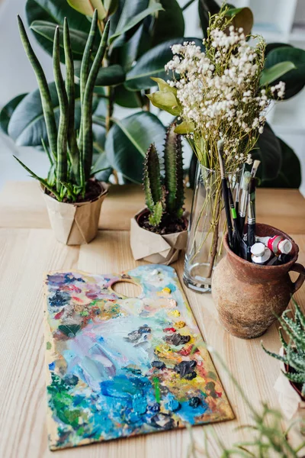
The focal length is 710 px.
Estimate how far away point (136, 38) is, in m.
1.47
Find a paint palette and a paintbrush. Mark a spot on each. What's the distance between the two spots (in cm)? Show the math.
Paint palette: at (125, 358), depth ≈ 104.6 cm
Paintbrush: at (225, 191), depth ≈ 104.4 cm
Difference in the image plane ≈ 28.5 cm
Depth difference = 104.6 - 104.4 = 0.2 cm
Straight-line distance = √(difference in the image plane² + depth difference²) = √(28.5² + 0.2²) = 28.5 cm
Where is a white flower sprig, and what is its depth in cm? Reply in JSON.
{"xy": [222, 92], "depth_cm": 105.4}
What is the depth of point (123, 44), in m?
1.50
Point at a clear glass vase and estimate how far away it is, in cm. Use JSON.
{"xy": [206, 230], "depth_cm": 116.9}
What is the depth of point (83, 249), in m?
1.30
